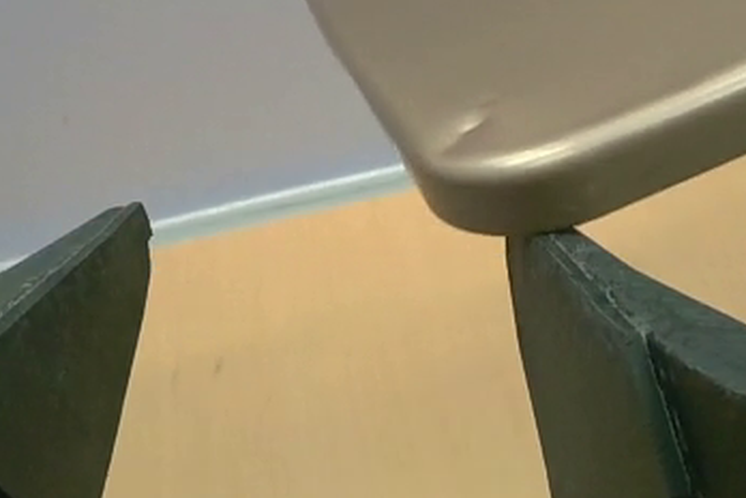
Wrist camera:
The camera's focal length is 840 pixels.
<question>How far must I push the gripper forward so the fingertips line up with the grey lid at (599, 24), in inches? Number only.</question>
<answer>1.4</answer>
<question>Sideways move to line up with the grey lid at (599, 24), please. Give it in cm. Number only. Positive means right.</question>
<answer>5.2</answer>
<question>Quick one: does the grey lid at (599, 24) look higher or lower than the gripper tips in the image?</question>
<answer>higher</answer>
